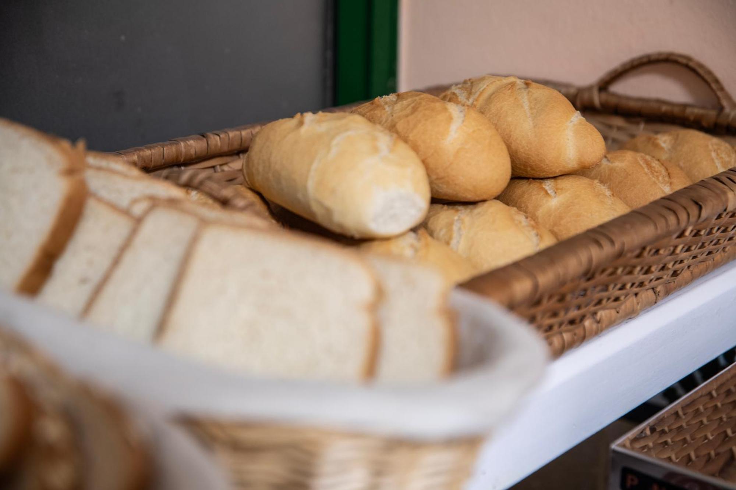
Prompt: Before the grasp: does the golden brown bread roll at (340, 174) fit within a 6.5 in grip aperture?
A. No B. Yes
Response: B

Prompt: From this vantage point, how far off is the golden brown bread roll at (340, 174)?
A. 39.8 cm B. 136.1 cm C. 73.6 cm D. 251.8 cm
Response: C

